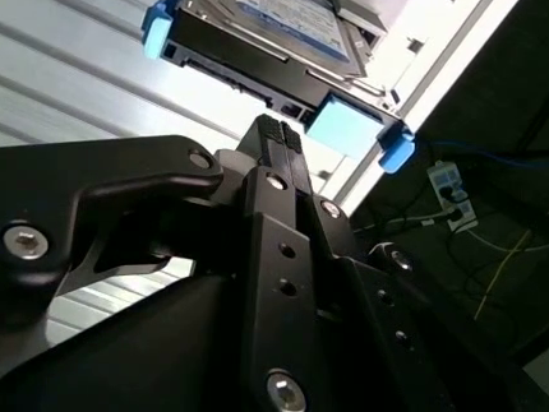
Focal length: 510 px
Between the point at (125, 101) and the point at (419, 203), the lens is nearest to the point at (125, 101).
Seen from the camera, the point at (280, 239) lies at a depth of 9.9 cm.
Looking at the point at (204, 14) and the point at (100, 213), what sits nearer the lens is the point at (100, 213).
The camera is separated from the point at (340, 0) by 30.8 cm.
